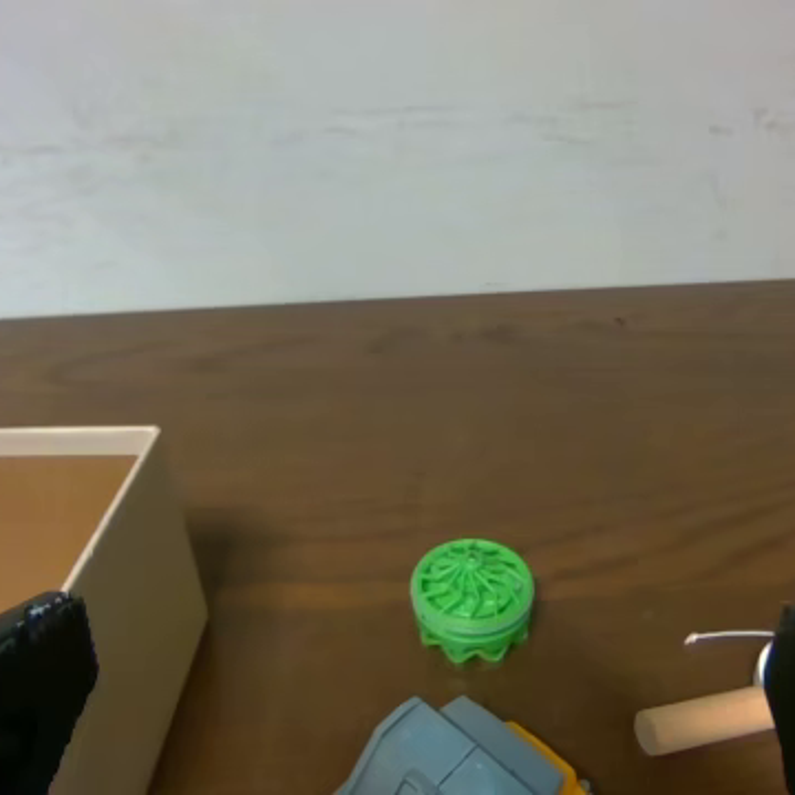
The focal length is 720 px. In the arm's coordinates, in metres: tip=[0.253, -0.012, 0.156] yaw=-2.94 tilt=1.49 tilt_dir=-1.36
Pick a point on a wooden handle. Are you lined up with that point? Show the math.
Wooden handle: at (714, 718)
Spot straight below the gripper: below the picture
Offset right in the picture: about 0.092 m
Offset up in the picture: about 0.100 m
Picture right, in the arm's axes = (cos(yaw), sin(yaw)) = (cos(-2.94), sin(-2.94)) = (-0.980, -0.200)
Picture up, in the arm's axes = (-sin(yaw), cos(yaw)) = (0.200, -0.980)
Move = offset right * picture right + offset up * picture up = 0.092 * (-0.980, -0.200) + 0.100 * (0.200, -0.980) = (-0.070, -0.116) m
Goal = tip + move = (0.253, -0.012) + (-0.070, -0.116) = (0.183, -0.128) m
Length of the move = sqrt((-0.070)^2 + (-0.116)^2) = 0.135 m
Lined up (within 0.02 m)? 0.135 >= 0.02, so no
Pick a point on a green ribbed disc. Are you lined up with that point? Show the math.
Green ribbed disc: at (473, 581)
Spot straight below the gripper: below the picture
Offset right in the picture: about 0.009 m
Offset up in the picture: about 0.156 m
Picture right, in the arm's axes = (cos(yaw), sin(yaw)) = (cos(-2.94), sin(-2.94)) = (-0.980, -0.200)
Picture up, in the arm's axes = (-sin(yaw), cos(yaw)) = (0.200, -0.980)
Move = offset right * picture right + offset up * picture up = 0.009 * (-0.980, -0.200) + 0.156 * (0.200, -0.980) = (0.022, -0.155) m
Goal = tip + move = (0.253, -0.012) + (0.022, -0.155) = (0.275, -0.167) m
Length of the move = sqrt(0.022^2 + (-0.155)^2) = 0.157 m
Lined up (within 0.02 m)? 0.157 >= 0.02, so no
